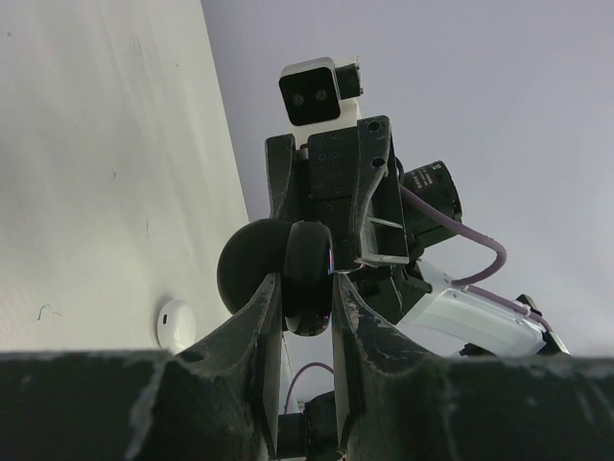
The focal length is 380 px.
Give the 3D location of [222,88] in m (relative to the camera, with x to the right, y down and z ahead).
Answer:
(-0.169, -0.262, 0.694)

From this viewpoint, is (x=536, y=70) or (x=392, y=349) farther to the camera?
(x=536, y=70)

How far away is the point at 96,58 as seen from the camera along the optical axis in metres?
0.288

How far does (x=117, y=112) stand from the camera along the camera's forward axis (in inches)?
12.16

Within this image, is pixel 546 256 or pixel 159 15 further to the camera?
pixel 546 256

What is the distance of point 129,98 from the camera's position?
0.332 meters

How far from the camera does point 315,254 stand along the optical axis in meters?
0.138

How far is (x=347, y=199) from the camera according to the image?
25.5cm

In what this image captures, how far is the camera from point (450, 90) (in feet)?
2.250

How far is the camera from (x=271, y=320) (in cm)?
9.8

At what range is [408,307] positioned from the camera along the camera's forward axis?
37.4 centimetres

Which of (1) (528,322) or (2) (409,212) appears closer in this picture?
(2) (409,212)

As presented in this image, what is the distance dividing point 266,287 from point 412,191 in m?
0.220

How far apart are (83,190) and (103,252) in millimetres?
45

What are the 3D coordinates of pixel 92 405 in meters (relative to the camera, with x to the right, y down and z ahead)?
(-0.019, 0.015, 0.031)

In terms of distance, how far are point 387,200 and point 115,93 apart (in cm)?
24.2

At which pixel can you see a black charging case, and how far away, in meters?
[307,272], 0.135 meters

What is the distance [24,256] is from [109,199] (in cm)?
9.1
